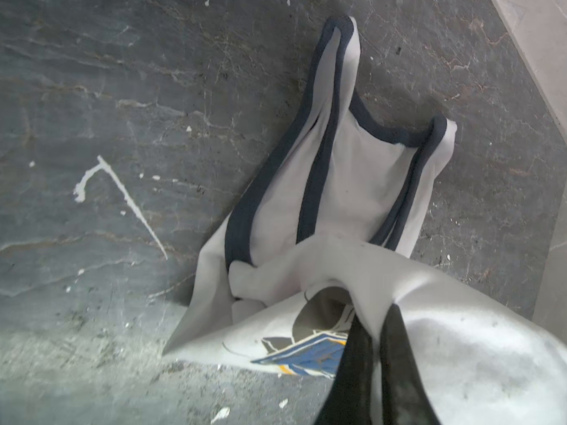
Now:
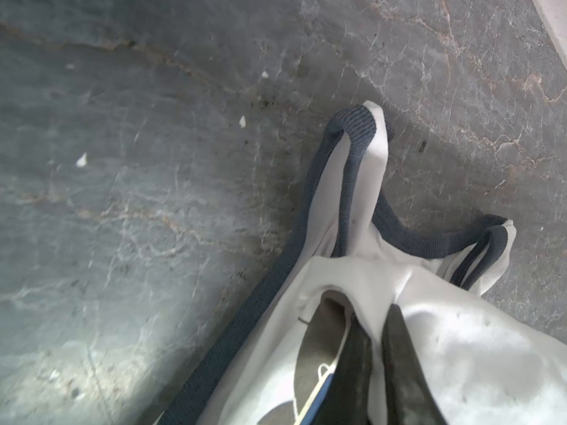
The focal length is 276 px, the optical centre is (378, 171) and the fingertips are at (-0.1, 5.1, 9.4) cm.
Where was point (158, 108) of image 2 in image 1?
out of view
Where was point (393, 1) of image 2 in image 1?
out of view
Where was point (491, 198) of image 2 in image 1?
[449, 105]
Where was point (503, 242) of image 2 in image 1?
[443, 128]
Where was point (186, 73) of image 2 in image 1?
out of view
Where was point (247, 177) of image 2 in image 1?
[290, 38]
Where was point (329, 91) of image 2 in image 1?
out of view
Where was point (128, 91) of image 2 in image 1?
out of view
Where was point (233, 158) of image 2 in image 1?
[282, 24]
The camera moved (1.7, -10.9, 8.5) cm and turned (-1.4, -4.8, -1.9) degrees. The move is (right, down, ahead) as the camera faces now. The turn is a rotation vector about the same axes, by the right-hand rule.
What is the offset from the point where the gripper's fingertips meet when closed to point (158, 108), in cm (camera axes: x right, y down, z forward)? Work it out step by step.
In image 1: out of view, so can't triangulate
Depth by eye ≈ 11.5 cm
Right of the camera ≈ -9.2 cm
Down from the camera ≈ -2.4 cm
From the fingertips = (right, down, depth) - fingertips = (-9.2, -2.4, 11.5) - (-0.1, 5.1, 9.4) = (-9.1, -7.5, 2.1) cm
Would the fingertips close on that exact spot? no
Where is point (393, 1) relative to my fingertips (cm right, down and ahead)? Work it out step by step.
In image 1: out of view, so can't triangulate
Depth by eye ≈ 17.3 cm
Right of the camera ≈ 1.0 cm
Down from the camera ≈ -10.0 cm
From the fingertips = (right, down, depth) - fingertips = (1.0, -10.0, 17.3) - (-0.1, 5.1, 9.4) = (1.1, -15.1, 7.9) cm
Would the fingertips close on that exact spot? no
